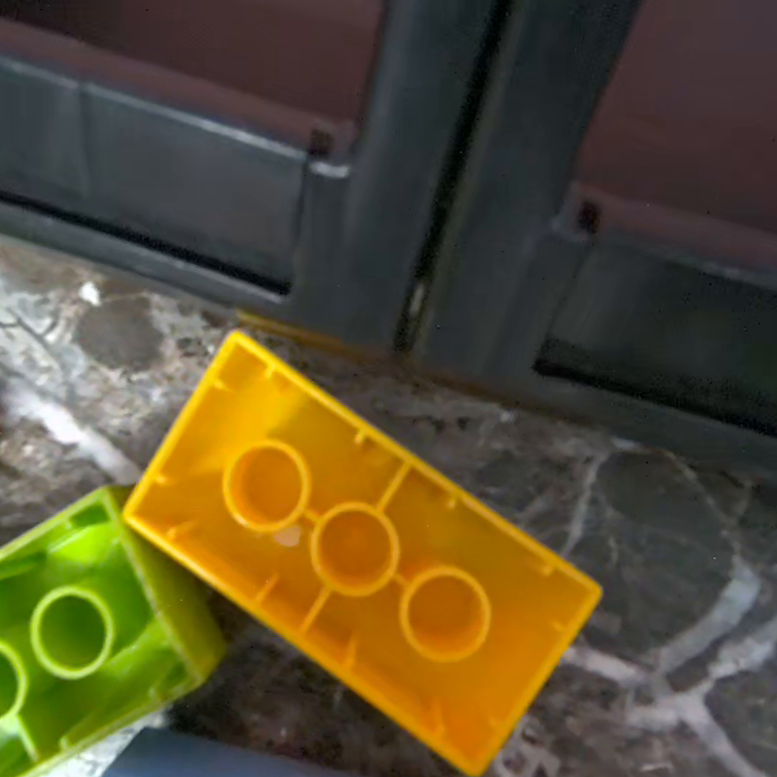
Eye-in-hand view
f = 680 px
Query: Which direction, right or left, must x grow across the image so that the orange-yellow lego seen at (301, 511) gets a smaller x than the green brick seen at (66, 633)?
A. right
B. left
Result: B
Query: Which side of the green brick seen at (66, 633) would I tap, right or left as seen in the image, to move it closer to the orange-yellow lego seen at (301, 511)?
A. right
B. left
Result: B
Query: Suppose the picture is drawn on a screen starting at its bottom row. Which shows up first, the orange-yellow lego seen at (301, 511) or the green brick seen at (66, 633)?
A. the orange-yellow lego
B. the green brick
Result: B
